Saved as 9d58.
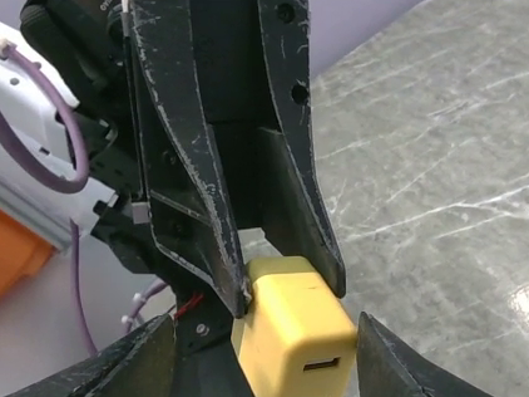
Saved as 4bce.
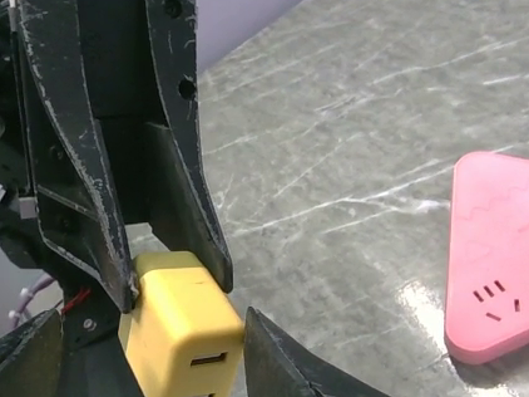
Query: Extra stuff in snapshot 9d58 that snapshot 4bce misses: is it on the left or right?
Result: left
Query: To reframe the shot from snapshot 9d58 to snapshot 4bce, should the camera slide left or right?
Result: right
